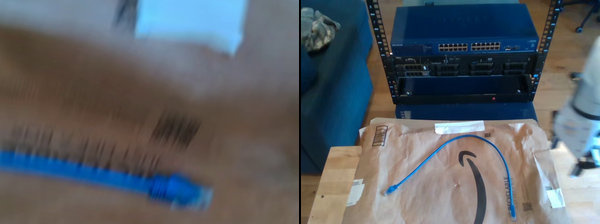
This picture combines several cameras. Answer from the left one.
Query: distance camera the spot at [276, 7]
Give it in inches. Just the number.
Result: 10.0
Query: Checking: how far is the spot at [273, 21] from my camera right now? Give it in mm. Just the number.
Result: 255
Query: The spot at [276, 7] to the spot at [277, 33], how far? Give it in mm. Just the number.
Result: 15
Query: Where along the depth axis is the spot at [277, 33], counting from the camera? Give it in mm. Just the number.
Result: 258
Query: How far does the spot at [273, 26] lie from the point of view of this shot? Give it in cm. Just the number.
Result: 25.6
